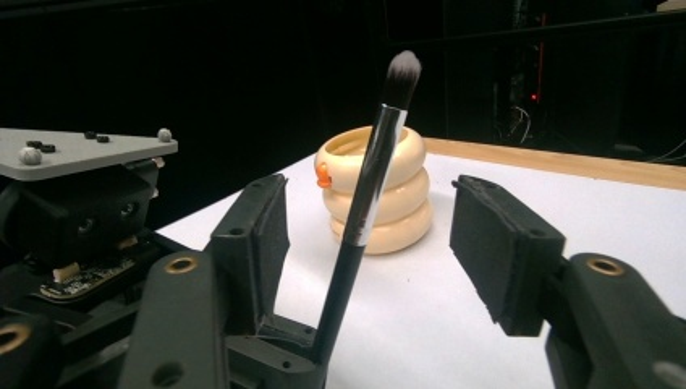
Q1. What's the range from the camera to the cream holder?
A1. 12.1 inches.

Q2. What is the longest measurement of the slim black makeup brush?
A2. 4.0 inches.

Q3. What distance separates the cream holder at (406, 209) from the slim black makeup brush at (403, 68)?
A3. 8.9 inches.

